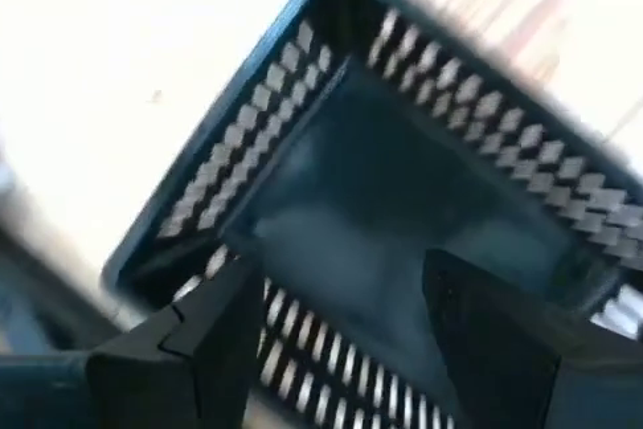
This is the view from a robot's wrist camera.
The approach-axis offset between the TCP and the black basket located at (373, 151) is 2.3 inches.
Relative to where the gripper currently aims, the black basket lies 0.6 inches right and 0.6 inches up.
